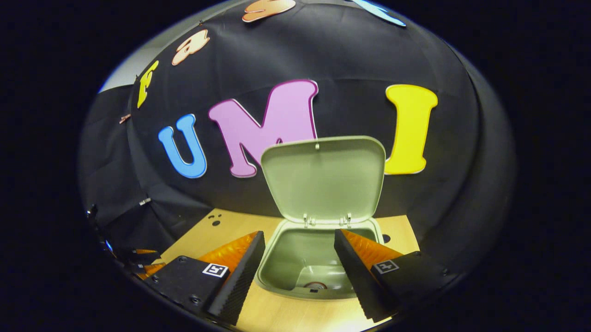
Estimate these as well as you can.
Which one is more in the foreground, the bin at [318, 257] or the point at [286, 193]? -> Checking the bin at [318, 257] against the point at [286, 193], the one with less depth is the point at [286, 193].
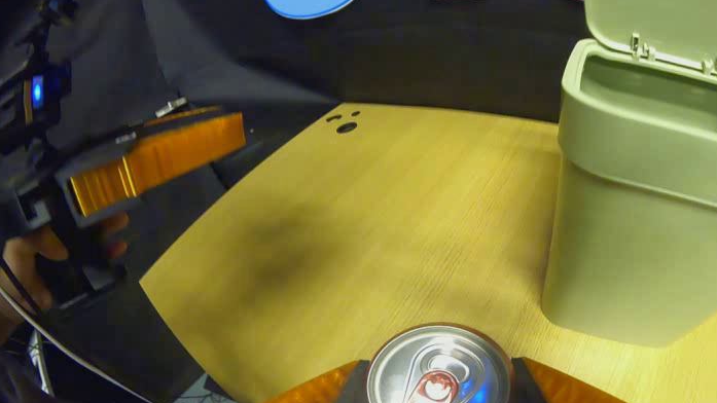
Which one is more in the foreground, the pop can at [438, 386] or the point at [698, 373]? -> Checking the pop can at [438, 386] against the point at [698, 373], the one with less depth is the pop can at [438, 386].
